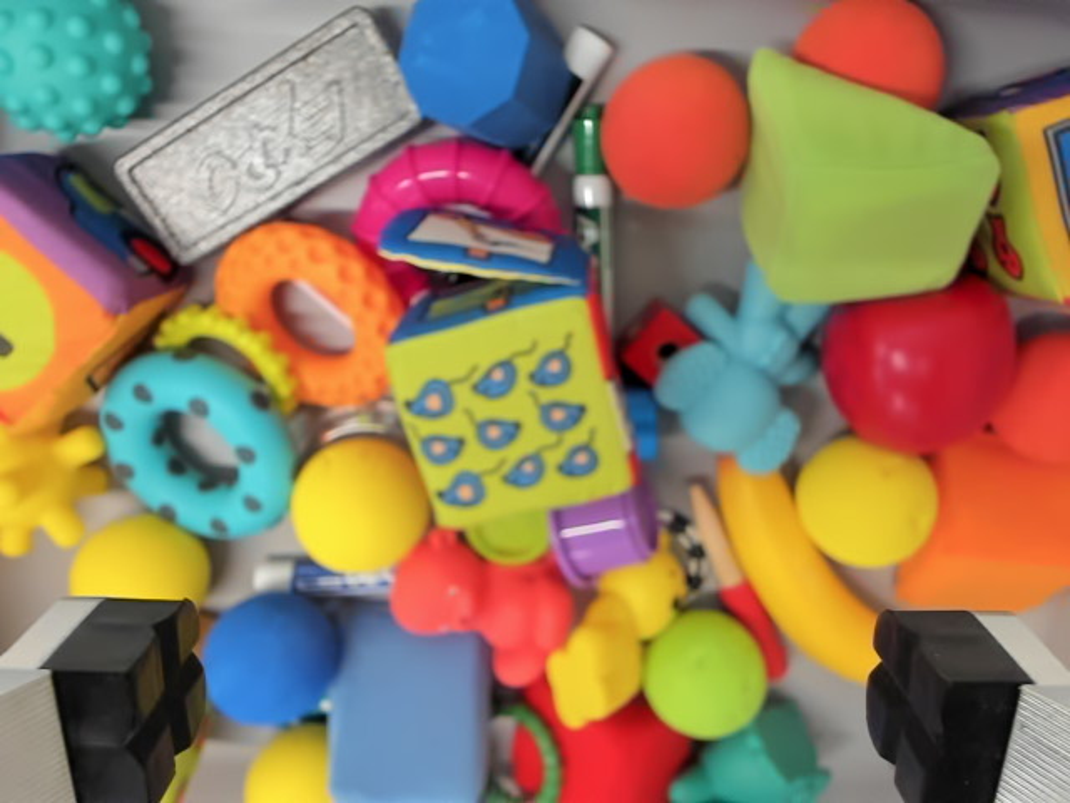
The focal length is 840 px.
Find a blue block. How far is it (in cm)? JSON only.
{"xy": [410, 711], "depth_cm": 41.5}
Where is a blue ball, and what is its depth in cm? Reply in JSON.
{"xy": [268, 656], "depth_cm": 39.4}
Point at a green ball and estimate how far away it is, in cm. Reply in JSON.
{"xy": [706, 673], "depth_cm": 40.9}
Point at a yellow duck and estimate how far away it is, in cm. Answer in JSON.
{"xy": [606, 644], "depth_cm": 39.5}
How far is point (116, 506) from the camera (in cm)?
43.9
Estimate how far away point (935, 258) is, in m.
0.330
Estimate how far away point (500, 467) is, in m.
0.308
